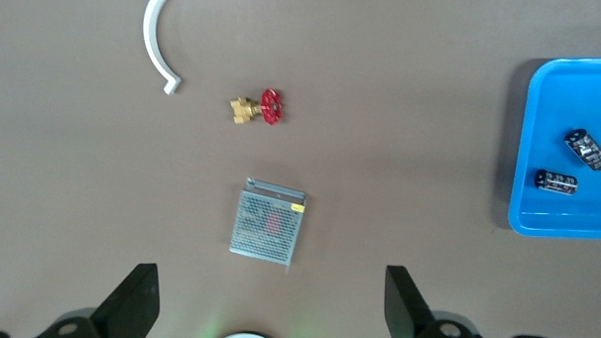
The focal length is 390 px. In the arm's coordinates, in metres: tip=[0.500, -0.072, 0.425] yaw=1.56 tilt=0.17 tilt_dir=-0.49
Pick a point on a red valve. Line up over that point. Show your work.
Red valve: at (271, 97)
Going straight down, the gripper lands at: (311, 114)
Error right in the picture ≈ -0.054 m
Error up in the picture ≈ 0.031 m
Picture right, in the arm's axes = (cos(yaw), sin(yaw)) = (cos(1.56), sin(1.56)) = (0.011, 1.000)
Picture up, in the arm's axes = (-sin(yaw), cos(yaw)) = (-1.000, 0.011)
Move = error right × picture right + error up × picture up = -0.054 × (0.011, 1.000) + 0.031 × (-1.000, 0.011) = (-0.032, -0.054) m
New position = tip + move = (0.500, -0.072) + (-0.032, -0.054) = (0.468, -0.126) m
Distance to move = √((-0.032)² + (-0.054)²) = 0.063 m
Lined up already (within 0.02 m)? 0.063 ≥ 0.02, so no
